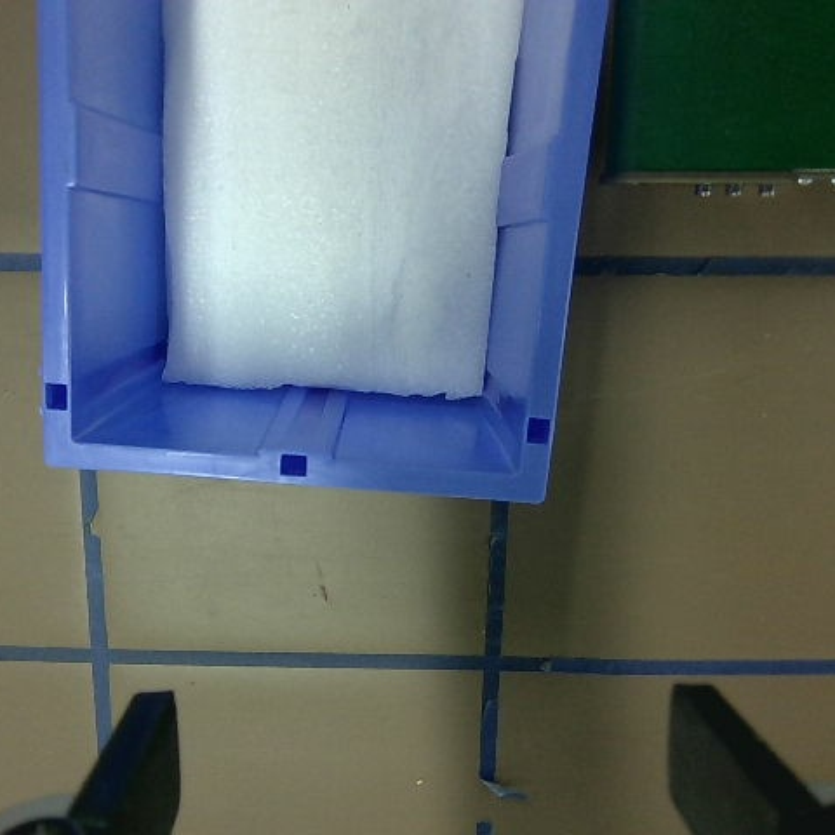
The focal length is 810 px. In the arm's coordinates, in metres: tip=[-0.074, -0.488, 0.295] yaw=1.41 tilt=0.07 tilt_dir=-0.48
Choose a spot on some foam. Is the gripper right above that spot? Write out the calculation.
Foam: at (336, 129)
Spot straight below the gripper: (397, 492)
Error right in the image ≈ -0.025 m
Error up in the image ≈ 0.154 m
Image right, in the arm's axes = (cos(yaw), sin(yaw)) = (cos(1.41), sin(1.41)) = (0.160, 0.987)
Image up, in the arm's axes = (-sin(yaw), cos(yaw)) = (-0.987, 0.160)
Move = error right · image right + error up · image up = -0.025 · (0.160, 0.987) + 0.154 · (-0.987, 0.160) = (-0.156, 0.000) m
Target = tip + move = (-0.074, -0.488) + (-0.156, 0.000) = (-0.230, -0.488) m
Distance to move = √((-0.156)² + 0.000²) = 0.156 m
Lined up (within 0.02 m)? 0.156 ≥ 0.02, so no
